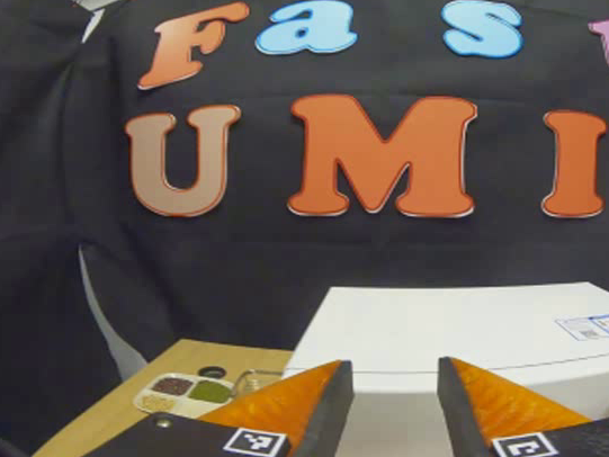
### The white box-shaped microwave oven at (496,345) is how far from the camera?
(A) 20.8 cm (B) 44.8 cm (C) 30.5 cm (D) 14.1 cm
C

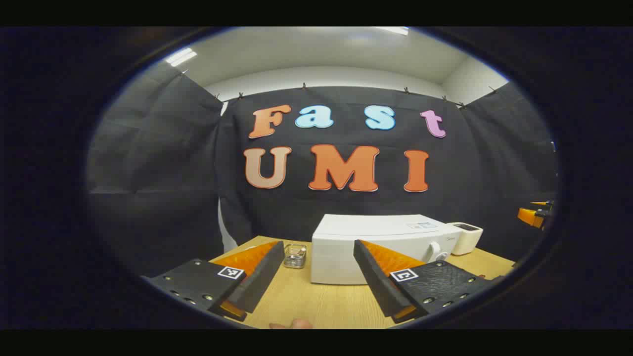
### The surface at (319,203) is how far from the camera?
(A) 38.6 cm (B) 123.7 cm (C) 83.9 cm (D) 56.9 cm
C

